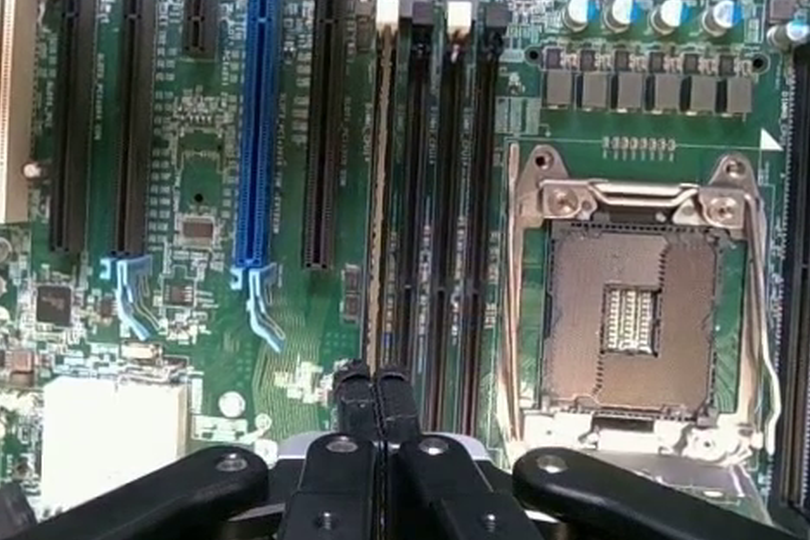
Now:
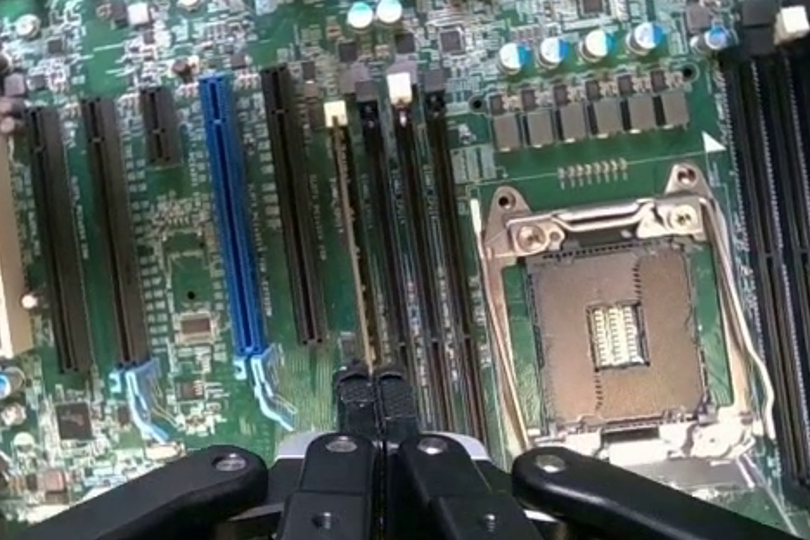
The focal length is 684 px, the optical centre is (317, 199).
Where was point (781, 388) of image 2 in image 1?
[789, 405]
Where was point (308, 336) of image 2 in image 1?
[313, 260]
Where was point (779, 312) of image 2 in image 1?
[803, 327]
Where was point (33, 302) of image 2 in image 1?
[35, 171]
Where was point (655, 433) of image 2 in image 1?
[649, 427]
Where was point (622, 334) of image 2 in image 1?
[635, 320]
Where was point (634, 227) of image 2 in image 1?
[671, 211]
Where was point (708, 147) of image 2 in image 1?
[764, 145]
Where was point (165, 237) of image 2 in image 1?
[183, 133]
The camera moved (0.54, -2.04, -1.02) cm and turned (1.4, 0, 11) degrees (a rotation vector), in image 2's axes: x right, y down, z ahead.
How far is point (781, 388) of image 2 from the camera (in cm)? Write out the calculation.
In image 1: (789, 405)
Lens distortion: small
With the camera's turn undone = (789, 405) rotated by (-1.4, 0, -11) degrees = (824, 328)
Disparity in y = 328 - 388 = -60 px
Pixels from centre = 328 - 199 = 129 px
Depth = (focal length * move down - pixels from centre * move ahead) / disparity = (684 * (-2.04) - 129 * (-1.02)) / (-60) = (-1395.36 - (-131.58)) / (-60) = -1263.78 / (-60) = 21.1 cm
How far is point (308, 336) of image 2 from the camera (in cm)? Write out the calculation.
In image 1: (313, 260)
Lens distortion: small
With the camera's turn undone = (313, 260) rotated by (-1.4, 0, -11) degrees = (326, 276)
Disparity in y = 276 - 336 = -60 px
Pixels from centre = 276 - 199 = 77 px
Depth = (focal length * move down - pixels from centre * move ahead) / disparity = (684 * (-2.04) - 77 * (-1.02)) / (-60) = (-1395.36 - (-78.54)) / (-60) = -1316.82 / (-60) = 21.9 cm
